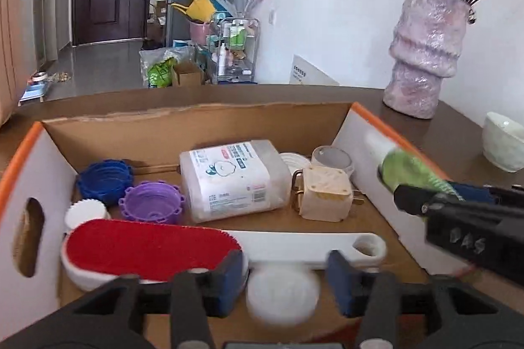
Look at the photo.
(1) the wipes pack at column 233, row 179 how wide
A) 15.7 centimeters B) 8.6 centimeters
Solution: B
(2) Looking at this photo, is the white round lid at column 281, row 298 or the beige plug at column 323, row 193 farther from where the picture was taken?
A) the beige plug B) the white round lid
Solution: A
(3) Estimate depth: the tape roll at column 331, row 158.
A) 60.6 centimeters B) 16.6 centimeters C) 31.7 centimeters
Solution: C
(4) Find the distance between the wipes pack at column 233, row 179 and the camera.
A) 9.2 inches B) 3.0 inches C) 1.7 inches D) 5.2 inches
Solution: A
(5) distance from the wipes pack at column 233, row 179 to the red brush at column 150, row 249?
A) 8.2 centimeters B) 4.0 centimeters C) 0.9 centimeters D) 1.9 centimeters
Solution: A
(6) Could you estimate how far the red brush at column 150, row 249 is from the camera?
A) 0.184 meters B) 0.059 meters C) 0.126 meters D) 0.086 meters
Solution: A
